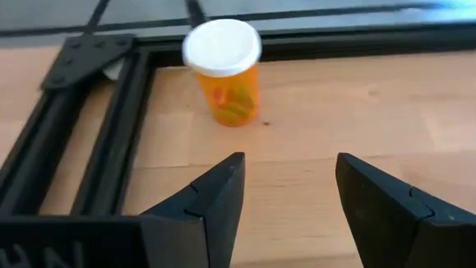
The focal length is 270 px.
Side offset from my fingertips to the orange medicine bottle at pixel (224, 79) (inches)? 1.4 to the left
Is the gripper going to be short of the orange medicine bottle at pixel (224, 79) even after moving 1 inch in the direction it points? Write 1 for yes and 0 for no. 1
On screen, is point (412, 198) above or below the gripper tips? below
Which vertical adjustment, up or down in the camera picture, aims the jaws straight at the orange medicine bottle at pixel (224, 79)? up
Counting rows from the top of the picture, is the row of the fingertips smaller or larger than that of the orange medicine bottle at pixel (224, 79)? larger
